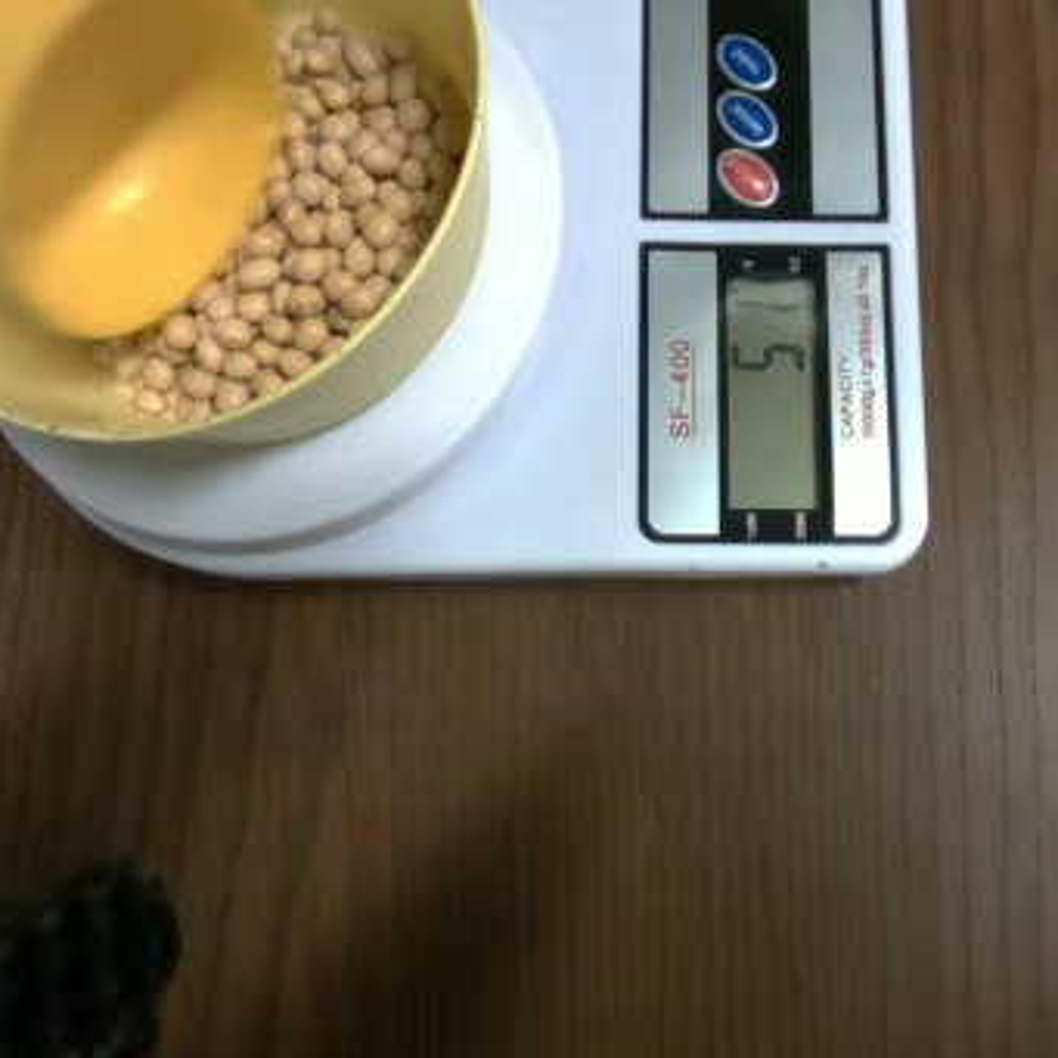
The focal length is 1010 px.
### Of the two upright gridlines in a rule-of-thirds overlay, which one, left or right, is more distant from the yellow bowl at (23, 370)?
right

### Where should a highlight box go to cover the yellow bowl at (23, 370), right or left?
left

